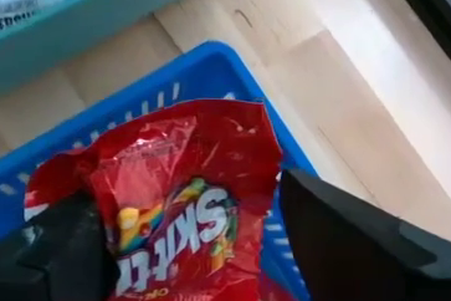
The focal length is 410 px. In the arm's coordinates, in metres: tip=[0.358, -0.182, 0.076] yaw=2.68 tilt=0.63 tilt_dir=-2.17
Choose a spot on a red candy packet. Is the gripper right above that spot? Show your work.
Red candy packet: pixel (180, 213)
Going straight down, the gripper lands at: (211, 192)
Gap right in the image ≈ -0.009 m
Gap up in the image ≈ -0.006 m
Image right, in the arm's axes = (cos(yaw), sin(yaw)) = (cos(2.68), sin(2.68)) = (-0.895, 0.445)
Image up, in the arm's axes = (-sin(yaw), cos(yaw)) = (-0.445, -0.895)
Move = gap right × image right + gap up × image up = -0.009 × (-0.895, 0.445) + (-0.006) × (-0.445, -0.895) = (0.011, 0.001) m
Goal = tip + move = (0.358, -0.182) + (0.011, 0.001) = (0.369, -0.181) m
Distance to move = √(0.011² + 0.001²) = 0.011 m
Lined up (within 0.02 m)? 0.011 < 0.02, so yes
